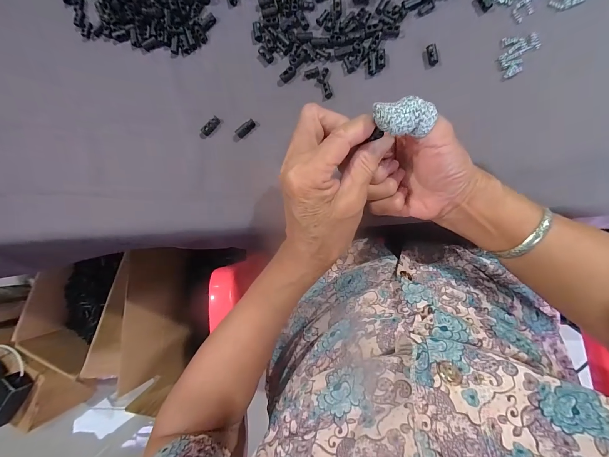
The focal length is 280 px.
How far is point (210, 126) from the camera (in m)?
0.322
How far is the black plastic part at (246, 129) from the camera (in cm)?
31.9
